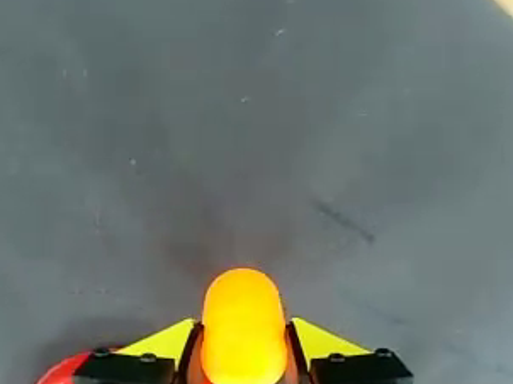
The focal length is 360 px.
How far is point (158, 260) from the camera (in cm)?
16.6
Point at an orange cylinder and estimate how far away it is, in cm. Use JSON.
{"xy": [242, 354], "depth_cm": 10.7}
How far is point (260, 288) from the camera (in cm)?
13.3
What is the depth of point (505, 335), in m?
0.185
